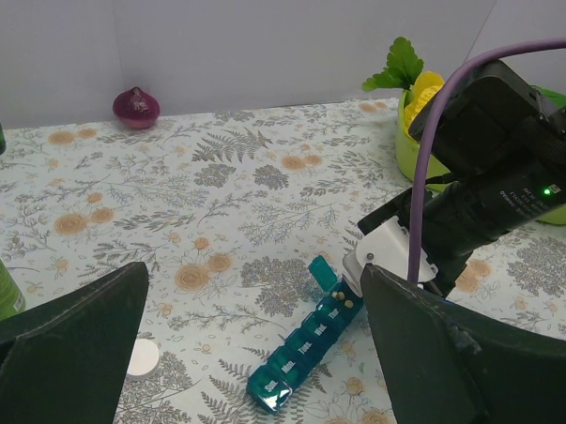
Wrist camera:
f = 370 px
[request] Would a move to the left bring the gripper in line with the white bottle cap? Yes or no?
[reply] yes
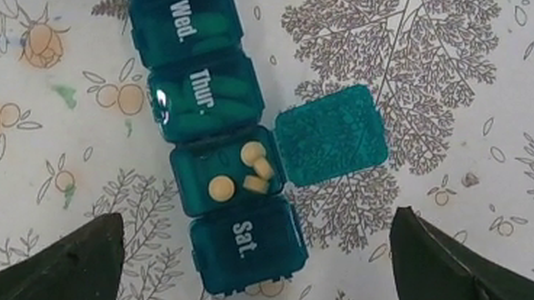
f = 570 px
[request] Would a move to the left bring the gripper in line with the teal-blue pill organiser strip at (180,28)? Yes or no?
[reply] yes
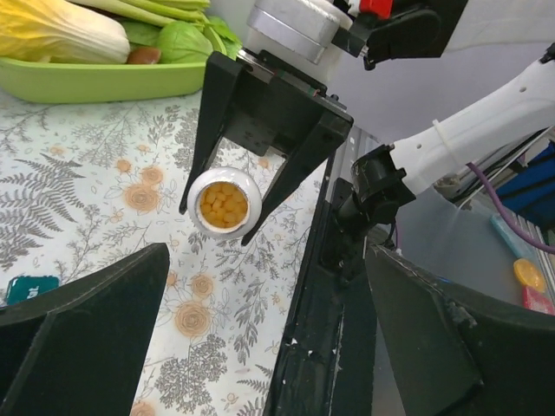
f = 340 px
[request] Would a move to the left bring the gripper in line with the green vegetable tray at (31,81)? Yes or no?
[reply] yes
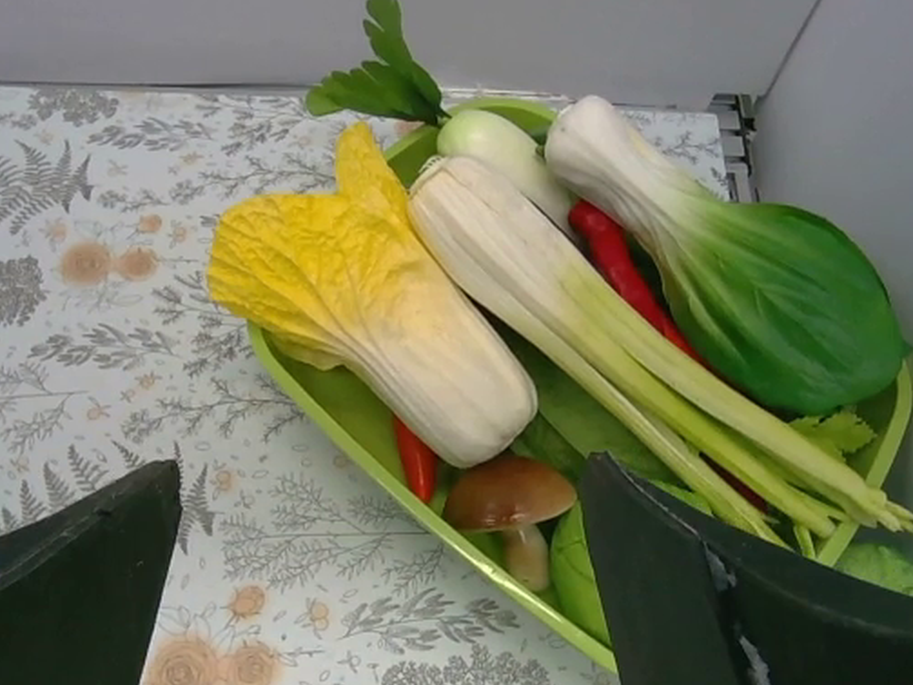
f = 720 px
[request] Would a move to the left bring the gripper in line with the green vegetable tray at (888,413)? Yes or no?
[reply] no
